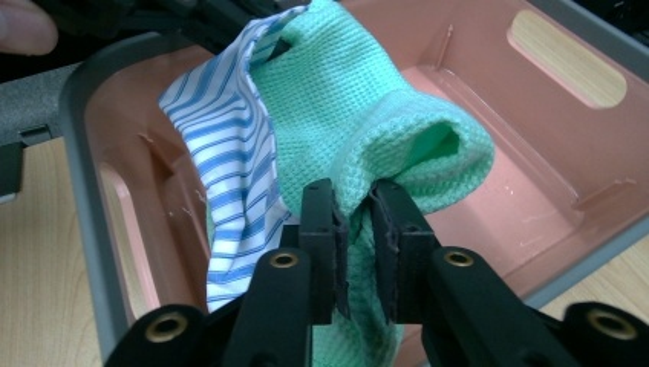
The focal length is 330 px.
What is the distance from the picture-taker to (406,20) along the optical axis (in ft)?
0.805

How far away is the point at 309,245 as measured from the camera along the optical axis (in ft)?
0.244

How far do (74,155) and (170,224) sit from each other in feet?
0.265

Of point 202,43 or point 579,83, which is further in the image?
point 579,83

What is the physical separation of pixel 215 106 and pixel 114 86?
0.073 m

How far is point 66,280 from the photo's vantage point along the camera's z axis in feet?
0.646

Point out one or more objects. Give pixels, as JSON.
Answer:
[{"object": "striped cloth", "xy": [222, 153]}, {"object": "green cloth", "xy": [360, 107]}]

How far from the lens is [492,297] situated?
2.24 inches

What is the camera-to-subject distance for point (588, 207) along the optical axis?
0.694 ft

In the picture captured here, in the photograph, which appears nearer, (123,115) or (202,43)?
(202,43)

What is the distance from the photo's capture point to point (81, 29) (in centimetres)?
10.9

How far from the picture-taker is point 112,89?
177 mm

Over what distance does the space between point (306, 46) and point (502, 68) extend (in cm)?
16.8

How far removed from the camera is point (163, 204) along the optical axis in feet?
0.703

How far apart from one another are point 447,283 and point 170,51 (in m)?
0.183

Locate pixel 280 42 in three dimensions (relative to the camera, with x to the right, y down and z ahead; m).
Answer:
(-0.019, -0.061, 0.143)

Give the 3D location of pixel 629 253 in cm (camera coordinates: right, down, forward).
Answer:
(19.3, 4.4, 20.8)

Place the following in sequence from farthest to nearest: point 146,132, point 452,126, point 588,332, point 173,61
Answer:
point 146,132, point 173,61, point 452,126, point 588,332
